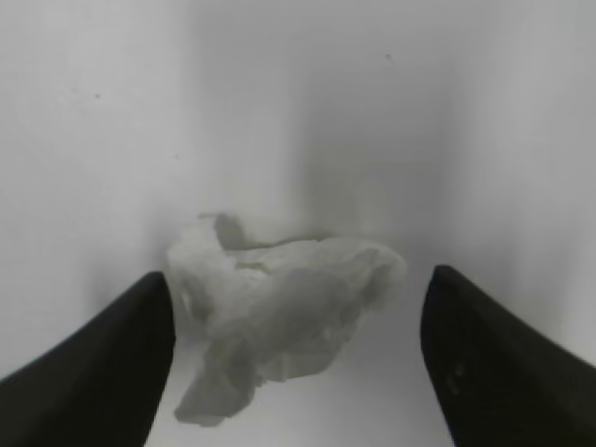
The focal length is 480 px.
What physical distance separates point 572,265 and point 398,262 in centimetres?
6.5

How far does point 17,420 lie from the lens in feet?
0.216

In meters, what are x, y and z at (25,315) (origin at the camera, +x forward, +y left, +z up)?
(0.145, 0.080, -0.027)

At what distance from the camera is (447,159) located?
149 mm

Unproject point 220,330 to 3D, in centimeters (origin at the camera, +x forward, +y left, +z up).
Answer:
(13.8, 2.2, -3.0)

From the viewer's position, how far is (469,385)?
0.097m

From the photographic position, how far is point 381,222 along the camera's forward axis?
152mm

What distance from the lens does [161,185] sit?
13.9cm

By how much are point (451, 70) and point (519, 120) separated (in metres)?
0.028

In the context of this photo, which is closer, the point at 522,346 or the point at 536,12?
the point at 522,346

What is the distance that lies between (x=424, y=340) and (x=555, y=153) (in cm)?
7.8

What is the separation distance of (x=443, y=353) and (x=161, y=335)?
0.064 m

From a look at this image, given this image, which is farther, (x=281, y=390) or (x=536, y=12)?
(x=281, y=390)

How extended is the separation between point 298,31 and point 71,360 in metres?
0.097

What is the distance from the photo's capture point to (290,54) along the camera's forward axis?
0.133 metres

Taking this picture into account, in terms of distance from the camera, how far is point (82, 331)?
0.092 m

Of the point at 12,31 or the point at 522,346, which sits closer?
the point at 522,346

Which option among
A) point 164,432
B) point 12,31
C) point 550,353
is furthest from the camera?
point 164,432

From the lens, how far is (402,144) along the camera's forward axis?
5.72 inches

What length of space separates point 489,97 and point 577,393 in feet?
0.325

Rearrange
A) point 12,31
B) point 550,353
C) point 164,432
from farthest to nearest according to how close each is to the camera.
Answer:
point 164,432 → point 12,31 → point 550,353

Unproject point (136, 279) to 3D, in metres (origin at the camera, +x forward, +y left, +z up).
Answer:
(0.146, 0.048, -0.017)

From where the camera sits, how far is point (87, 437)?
0.252 feet
